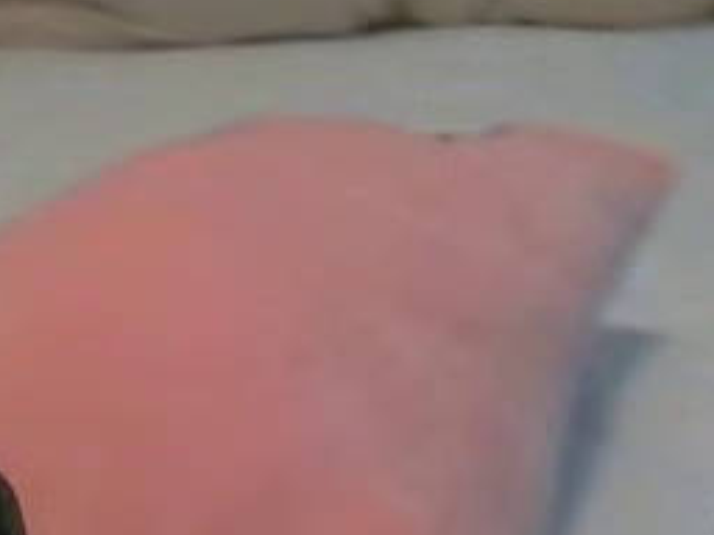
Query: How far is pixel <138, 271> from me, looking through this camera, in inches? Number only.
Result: 13.1
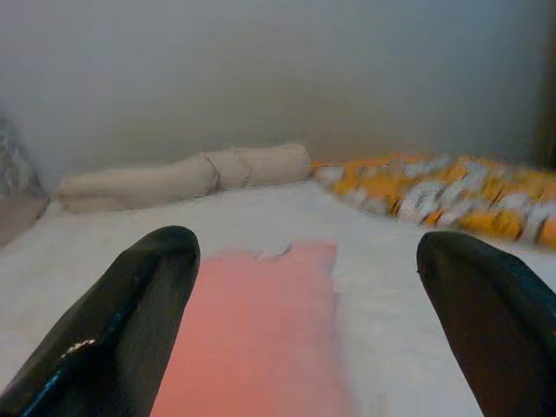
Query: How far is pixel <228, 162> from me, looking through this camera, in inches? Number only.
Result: 46.6
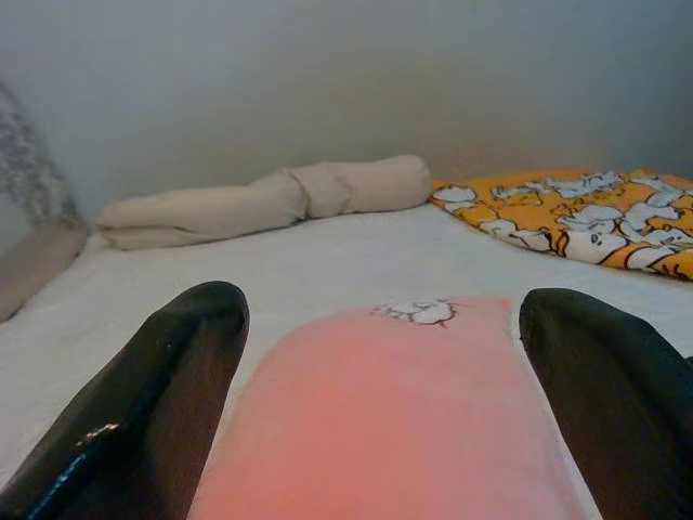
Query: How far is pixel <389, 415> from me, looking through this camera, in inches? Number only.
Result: 9.6
